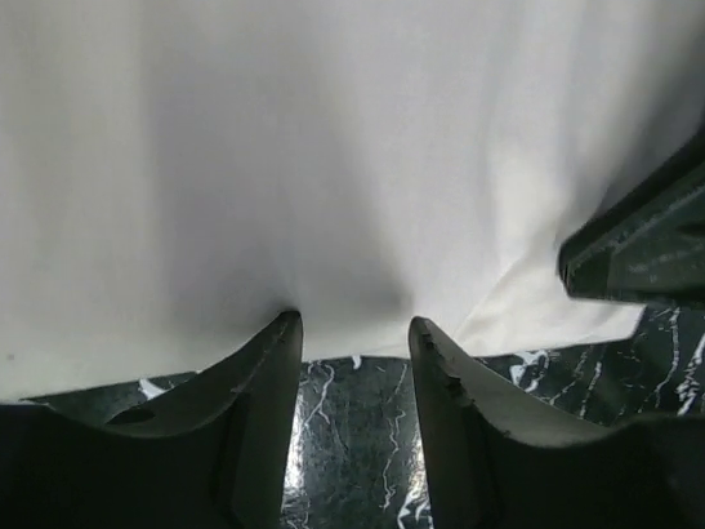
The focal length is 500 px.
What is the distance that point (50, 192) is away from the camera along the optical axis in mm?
141

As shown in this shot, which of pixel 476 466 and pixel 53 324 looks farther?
pixel 53 324

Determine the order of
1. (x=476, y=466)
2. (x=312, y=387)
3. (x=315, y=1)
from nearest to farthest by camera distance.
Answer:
(x=476, y=466) < (x=315, y=1) < (x=312, y=387)

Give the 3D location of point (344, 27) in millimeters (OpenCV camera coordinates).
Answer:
(-2, -67, 142)

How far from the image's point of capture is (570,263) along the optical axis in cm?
17.2

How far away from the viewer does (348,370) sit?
22.0cm

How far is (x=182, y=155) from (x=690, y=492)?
0.14 m

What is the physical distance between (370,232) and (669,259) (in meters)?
0.10

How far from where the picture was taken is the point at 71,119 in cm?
13.7

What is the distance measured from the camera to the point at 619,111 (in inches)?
6.93

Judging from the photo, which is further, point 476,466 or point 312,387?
point 312,387

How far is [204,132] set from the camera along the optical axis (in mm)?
147

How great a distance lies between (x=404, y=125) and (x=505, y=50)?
4.0cm

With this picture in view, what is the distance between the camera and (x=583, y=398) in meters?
0.28

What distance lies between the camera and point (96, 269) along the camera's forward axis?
0.15 m

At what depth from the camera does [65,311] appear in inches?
6.00

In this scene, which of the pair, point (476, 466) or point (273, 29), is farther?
point (273, 29)

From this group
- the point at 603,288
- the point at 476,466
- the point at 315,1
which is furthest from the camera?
the point at 603,288

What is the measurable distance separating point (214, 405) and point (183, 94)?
0.316ft

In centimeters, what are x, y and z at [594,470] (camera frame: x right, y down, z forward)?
(1.9, 1.6, 3.8)

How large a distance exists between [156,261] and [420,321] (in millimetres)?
83

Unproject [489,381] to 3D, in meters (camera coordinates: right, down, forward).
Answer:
(0.026, 0.022, 0.093)

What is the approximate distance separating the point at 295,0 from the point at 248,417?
112mm
